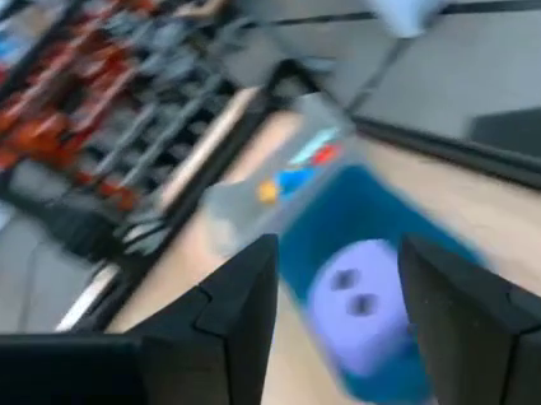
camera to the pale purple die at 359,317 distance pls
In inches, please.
10.8 inches
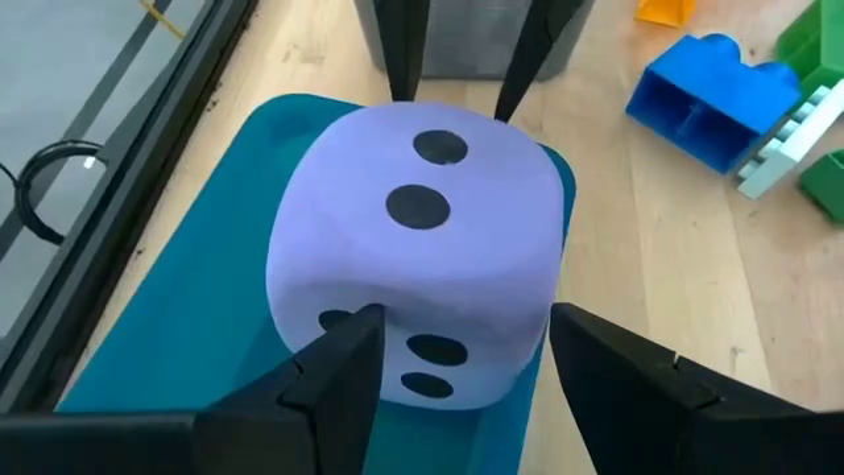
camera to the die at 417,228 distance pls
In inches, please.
4.1 inches
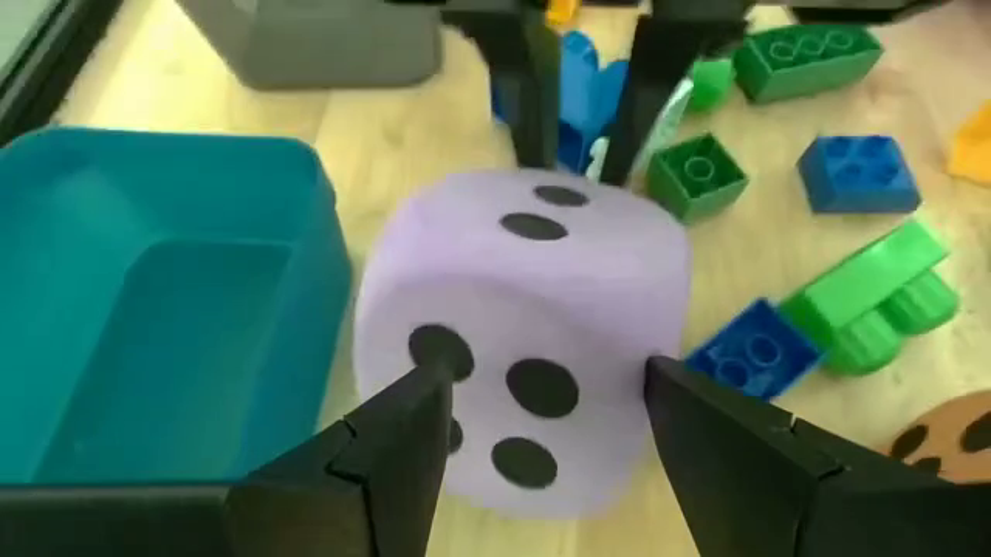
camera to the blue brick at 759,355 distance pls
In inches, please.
7.5 inches
